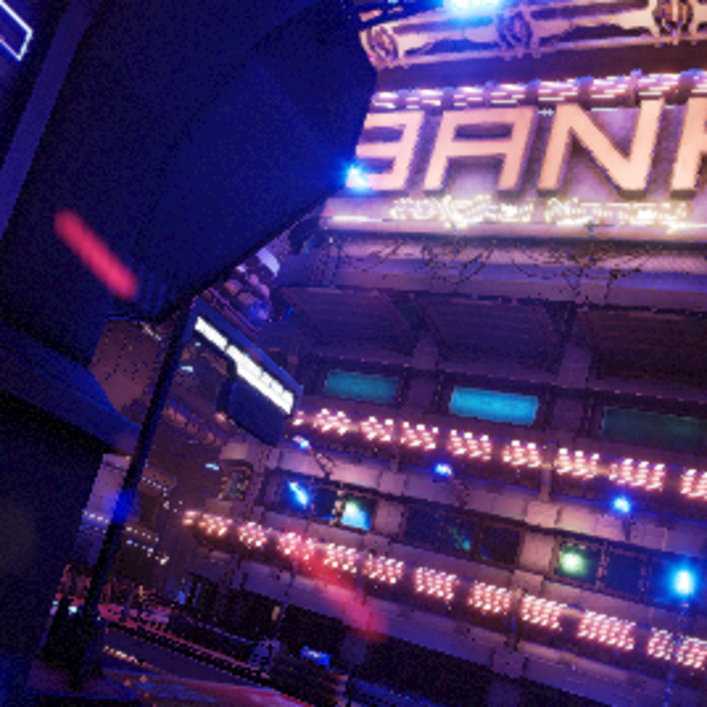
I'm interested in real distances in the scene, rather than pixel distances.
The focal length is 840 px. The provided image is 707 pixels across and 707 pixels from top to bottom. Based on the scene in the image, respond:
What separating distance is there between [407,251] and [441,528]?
34.7 feet

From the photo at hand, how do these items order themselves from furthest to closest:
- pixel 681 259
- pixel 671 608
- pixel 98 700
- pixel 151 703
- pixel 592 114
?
pixel 592 114 → pixel 681 259 → pixel 671 608 → pixel 151 703 → pixel 98 700

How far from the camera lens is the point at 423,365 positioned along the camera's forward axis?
31376 mm

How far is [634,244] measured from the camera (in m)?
29.9

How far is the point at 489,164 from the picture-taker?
32458 mm

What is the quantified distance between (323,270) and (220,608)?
13.8 m

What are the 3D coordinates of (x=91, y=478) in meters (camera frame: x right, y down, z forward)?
(-3.76, 1.79, 11.44)

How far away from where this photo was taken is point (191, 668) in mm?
22397

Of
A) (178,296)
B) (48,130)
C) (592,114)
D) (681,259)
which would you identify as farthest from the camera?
(592,114)

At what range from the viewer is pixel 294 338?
33501mm

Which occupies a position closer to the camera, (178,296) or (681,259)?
(178,296)

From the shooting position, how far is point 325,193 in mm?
17813

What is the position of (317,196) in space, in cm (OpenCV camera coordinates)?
(-88, -321, 1783)

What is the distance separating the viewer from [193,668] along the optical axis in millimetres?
22622

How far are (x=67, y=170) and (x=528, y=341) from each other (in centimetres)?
2049

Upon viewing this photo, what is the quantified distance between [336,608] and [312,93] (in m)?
18.7

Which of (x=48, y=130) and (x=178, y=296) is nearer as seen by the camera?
(x=48, y=130)

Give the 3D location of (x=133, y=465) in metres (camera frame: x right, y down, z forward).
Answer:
(-4.13, 2.09, 15.08)

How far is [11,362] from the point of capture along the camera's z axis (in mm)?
9499

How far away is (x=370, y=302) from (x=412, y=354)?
353cm

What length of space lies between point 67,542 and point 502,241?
76.9 ft

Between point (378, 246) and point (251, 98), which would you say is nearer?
point (251, 98)

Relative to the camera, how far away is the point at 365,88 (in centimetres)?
1837
